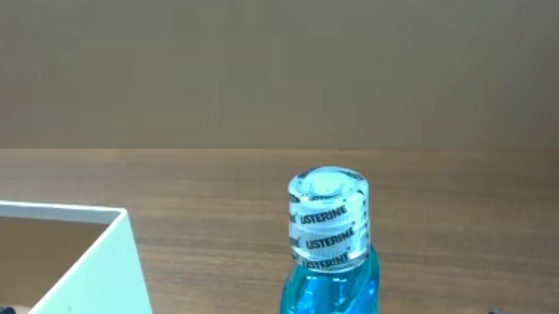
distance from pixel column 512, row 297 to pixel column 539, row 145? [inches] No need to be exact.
11 inches or so.

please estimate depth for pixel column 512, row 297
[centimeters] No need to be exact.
The depth is 37 centimeters.

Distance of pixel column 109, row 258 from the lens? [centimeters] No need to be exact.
Estimated at 30 centimeters.

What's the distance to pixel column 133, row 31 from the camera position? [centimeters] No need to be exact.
Somewhere near 60 centimeters.

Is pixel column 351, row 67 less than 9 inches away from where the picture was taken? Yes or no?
No

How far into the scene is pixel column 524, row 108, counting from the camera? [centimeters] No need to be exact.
56 centimeters or so.

